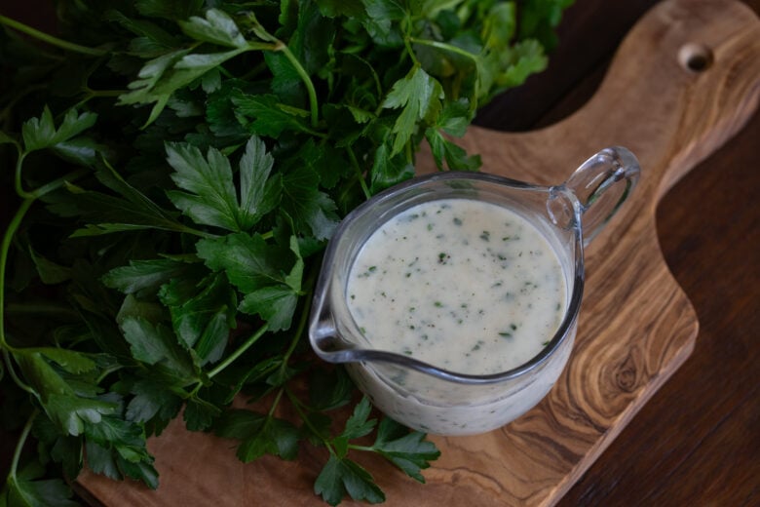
<question>How far is the parsley leaf at pixel (413, 103) from me, looking through this camera?</question>
<answer>~0.500 meters</answer>
<question>what is distance of the parsley stem at pixel (305, 82) to the camera</question>
<answer>~0.494 meters</answer>
<question>distance from camera to the glass pitcher at pixel (452, 386)?</question>
<answer>~0.467 meters</answer>
<question>Find the depth of the pitcher handle at pixel (596, 190).</question>
<answer>~0.505 meters</answer>
<question>Are the camera and the spot at (441, 207) separated by more than 0.8 meters?</question>
<answer>no</answer>
<question>Between the glass pitcher at pixel (452, 386) and the parsley leaf at pixel (413, 103), how far is it?</question>
<answer>~0.098 meters</answer>
